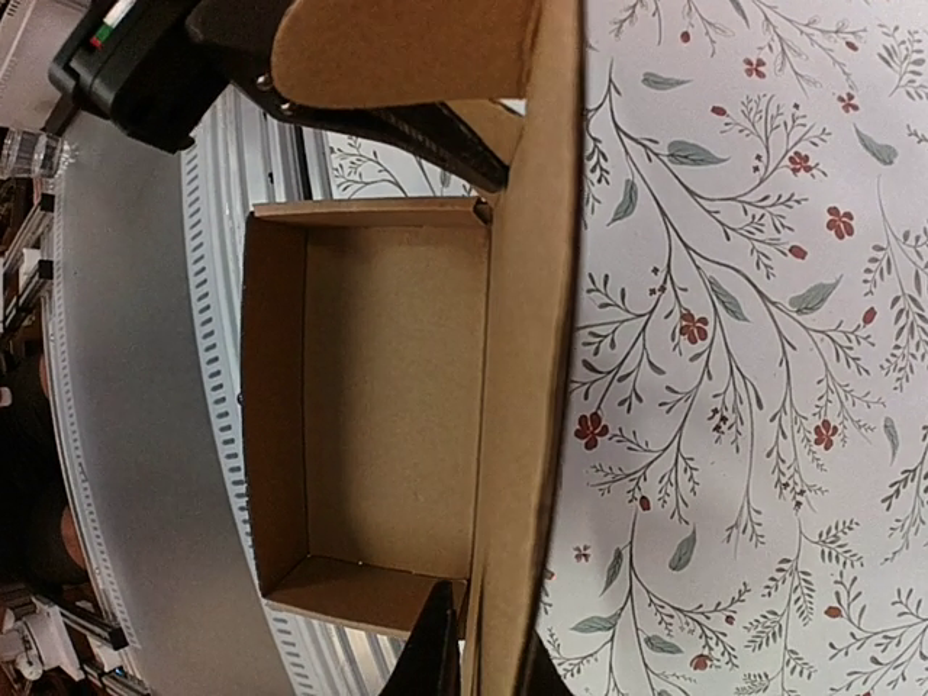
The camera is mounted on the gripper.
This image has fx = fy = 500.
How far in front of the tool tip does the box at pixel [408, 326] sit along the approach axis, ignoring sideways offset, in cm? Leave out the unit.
14.3
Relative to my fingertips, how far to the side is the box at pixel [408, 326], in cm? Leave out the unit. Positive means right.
-2.7
